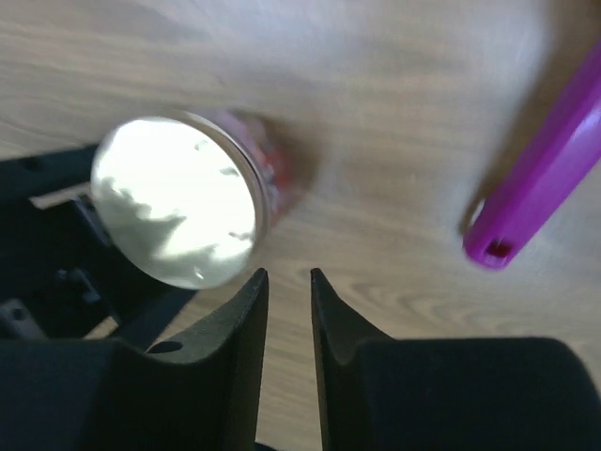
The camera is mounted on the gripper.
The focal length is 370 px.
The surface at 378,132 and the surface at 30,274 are 18.8 cm apart.
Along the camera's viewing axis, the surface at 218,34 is 19.6 cm out.
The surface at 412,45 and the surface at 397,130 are 4.0 cm apart.
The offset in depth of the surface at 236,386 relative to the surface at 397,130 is -10.9 cm.
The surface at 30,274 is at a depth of 17.6 cm.
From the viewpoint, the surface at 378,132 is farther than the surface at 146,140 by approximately 3.9 cm.
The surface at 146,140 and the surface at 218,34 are 8.1 cm apart.
